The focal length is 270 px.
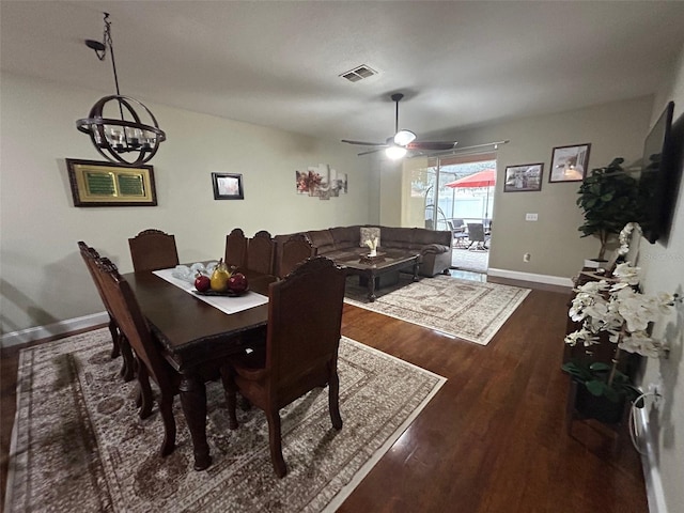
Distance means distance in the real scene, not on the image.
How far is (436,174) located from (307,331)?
5.39 meters

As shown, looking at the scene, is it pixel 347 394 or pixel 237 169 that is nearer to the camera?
pixel 347 394

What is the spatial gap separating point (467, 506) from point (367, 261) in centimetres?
306

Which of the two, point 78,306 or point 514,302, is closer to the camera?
point 78,306

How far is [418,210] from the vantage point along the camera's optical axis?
6215 mm

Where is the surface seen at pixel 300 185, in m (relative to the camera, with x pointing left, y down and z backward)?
(0.79, -1.36, -5.23)

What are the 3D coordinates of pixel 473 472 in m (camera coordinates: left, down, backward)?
(-0.68, 1.12, -1.41)

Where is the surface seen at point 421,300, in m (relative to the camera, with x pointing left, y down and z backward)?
(-1.10, 0.61, -3.77)

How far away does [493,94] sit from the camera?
334 centimetres

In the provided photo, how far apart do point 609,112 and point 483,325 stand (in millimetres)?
3554

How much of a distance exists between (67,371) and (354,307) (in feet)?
9.33

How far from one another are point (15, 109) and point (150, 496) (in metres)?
3.61

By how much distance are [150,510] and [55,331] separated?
9.46ft

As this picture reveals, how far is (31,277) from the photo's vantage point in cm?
283

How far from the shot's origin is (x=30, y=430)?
171 cm

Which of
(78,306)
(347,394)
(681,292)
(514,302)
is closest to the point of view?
(681,292)

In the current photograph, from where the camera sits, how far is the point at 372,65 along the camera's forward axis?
8.36 feet

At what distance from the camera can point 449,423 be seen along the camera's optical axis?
173 cm

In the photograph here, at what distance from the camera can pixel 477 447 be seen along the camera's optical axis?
1560mm

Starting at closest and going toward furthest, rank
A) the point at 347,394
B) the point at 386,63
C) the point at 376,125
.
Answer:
the point at 347,394
the point at 386,63
the point at 376,125

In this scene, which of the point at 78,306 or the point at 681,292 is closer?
the point at 681,292

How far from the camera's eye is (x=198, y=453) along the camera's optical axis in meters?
1.41

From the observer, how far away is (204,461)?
1.43 meters
